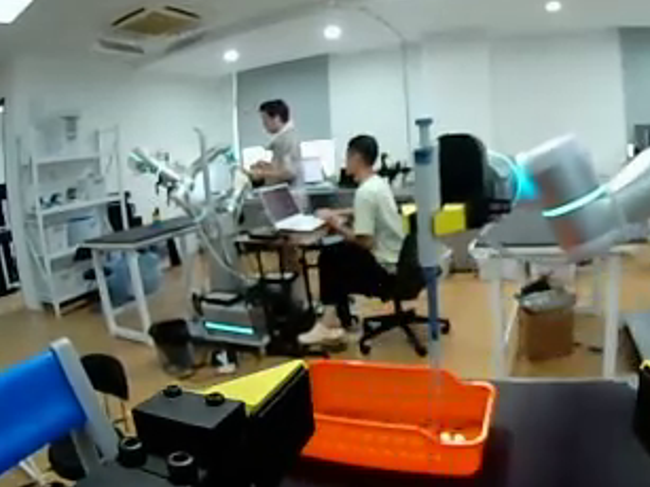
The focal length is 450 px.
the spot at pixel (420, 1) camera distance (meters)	3.60
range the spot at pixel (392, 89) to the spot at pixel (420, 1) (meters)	1.82
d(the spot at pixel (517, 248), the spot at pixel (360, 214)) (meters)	1.00
